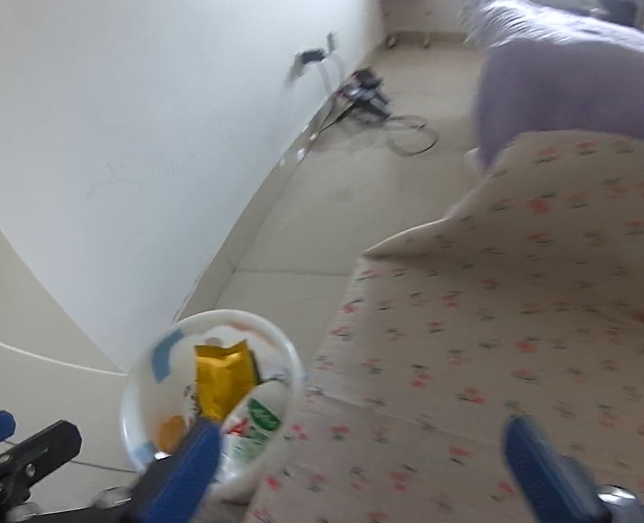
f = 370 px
Tell me the distance from the viewpoint to the bin at (144, 389). No need to be exact. Reply in plain English.
Maybe 34 cm.

i need the depth for point (549, 464)
No need to be exact. Reply in plain English.
About 7 cm from the camera.

depth of point (279, 369)
No need to be exact. Reply in plain English.
Roughly 34 cm from the viewpoint.

Does the camera see point (309, 237) at a greater distance than point (398, 373)?
yes

Which is at a greater distance from the camera, point (562, 86) or point (384, 164)? Reply in plain English.
It would be point (384, 164).

